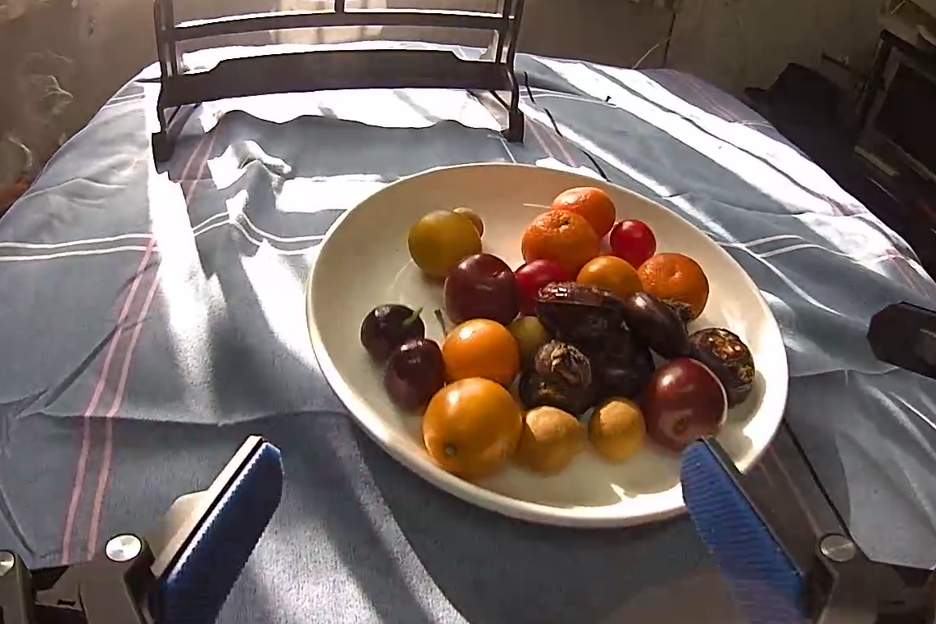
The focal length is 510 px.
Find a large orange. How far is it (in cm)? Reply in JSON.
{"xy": [470, 427], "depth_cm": 17.8}
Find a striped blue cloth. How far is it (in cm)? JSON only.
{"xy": [118, 299], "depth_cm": 24.2}
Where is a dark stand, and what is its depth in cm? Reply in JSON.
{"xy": [343, 14], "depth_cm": 40.5}
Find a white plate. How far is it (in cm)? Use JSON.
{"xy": [353, 292], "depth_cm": 25.2}
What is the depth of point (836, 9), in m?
1.087
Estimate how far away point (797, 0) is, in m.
1.092
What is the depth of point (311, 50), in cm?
43.3
